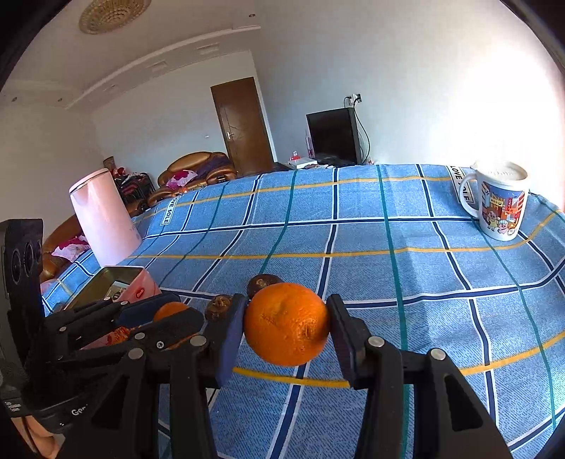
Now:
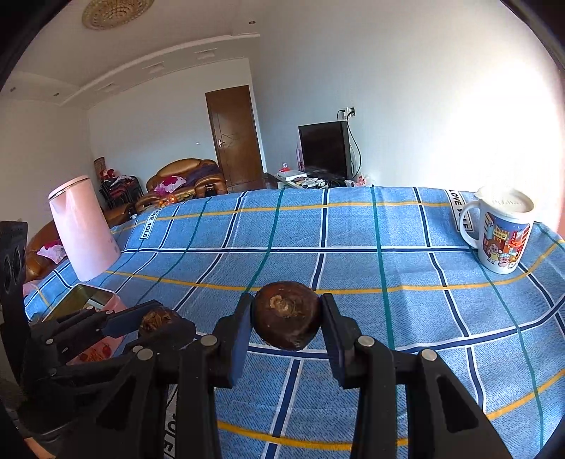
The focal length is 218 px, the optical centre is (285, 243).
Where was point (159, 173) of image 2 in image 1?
[169, 168]
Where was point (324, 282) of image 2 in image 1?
[338, 247]
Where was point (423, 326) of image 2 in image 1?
[427, 280]
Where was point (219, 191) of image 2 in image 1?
hidden
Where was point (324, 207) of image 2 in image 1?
[334, 184]
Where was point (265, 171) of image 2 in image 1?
[275, 161]
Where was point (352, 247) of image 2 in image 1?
[362, 218]
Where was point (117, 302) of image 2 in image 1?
[145, 277]
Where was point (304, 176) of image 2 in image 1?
[315, 163]
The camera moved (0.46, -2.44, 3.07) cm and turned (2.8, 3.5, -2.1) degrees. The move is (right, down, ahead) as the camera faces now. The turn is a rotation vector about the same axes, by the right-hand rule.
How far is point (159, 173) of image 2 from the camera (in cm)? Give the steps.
In image 1: (169, 168)
Lens distortion: too large to triangulate
Depth by eye ~ 327.6 cm
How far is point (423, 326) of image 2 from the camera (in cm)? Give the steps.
In image 1: (427, 280)
Lens distortion: too large to triangulate
Depth by eye ~ 15.8 cm
